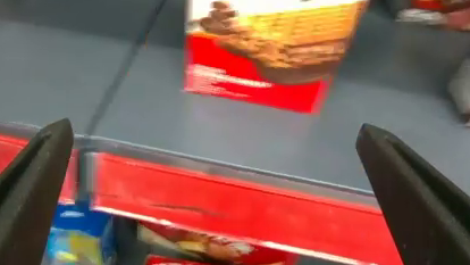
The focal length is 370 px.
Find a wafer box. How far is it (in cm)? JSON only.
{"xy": [277, 18], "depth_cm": 23.7}
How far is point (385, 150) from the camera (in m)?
0.108
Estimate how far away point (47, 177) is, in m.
0.103
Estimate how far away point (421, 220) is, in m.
0.090
